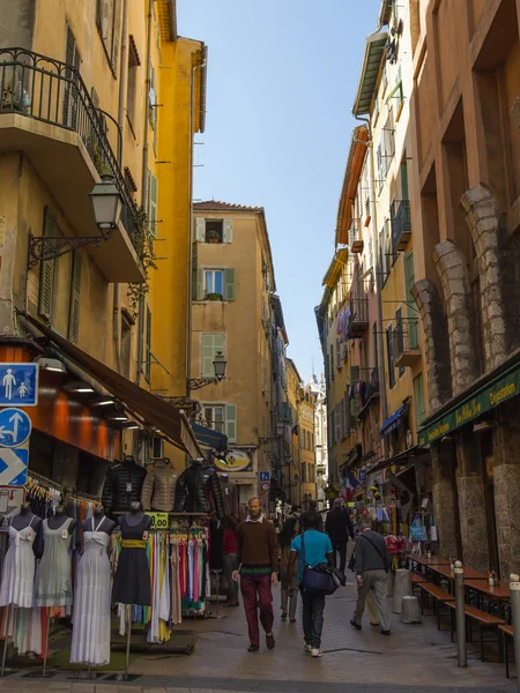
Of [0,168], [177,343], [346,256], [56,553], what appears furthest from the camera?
[346,256]

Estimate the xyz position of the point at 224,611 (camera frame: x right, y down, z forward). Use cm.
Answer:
(-60, 449, 1358)

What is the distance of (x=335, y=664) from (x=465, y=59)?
1150cm

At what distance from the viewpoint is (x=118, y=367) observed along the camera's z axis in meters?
16.5

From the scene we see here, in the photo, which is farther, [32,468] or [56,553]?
[32,468]

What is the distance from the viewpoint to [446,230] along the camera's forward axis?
16984mm

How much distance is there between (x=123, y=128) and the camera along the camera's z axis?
52.7ft

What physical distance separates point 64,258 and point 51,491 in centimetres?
394

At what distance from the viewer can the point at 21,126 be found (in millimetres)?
9766

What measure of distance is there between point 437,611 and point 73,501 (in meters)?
5.72

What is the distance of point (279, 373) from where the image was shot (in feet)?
179

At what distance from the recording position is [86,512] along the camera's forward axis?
425 inches

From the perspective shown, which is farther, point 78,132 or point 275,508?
point 275,508

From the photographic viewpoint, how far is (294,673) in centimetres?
809

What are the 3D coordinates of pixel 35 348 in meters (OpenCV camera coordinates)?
(-2.74, 0.02, 9.77)

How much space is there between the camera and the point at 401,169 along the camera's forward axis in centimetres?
2392

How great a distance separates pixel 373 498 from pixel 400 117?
38.5 feet

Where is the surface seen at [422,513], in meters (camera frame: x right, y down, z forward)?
(3.85, 3.96, 19.02)

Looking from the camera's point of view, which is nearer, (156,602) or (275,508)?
(156,602)

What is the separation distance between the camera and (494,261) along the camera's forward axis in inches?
520

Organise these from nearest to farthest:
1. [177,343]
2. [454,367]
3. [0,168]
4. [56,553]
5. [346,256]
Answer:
[56,553], [0,168], [454,367], [177,343], [346,256]

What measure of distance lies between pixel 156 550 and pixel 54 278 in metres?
4.67

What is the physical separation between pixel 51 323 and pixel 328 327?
44.2 meters
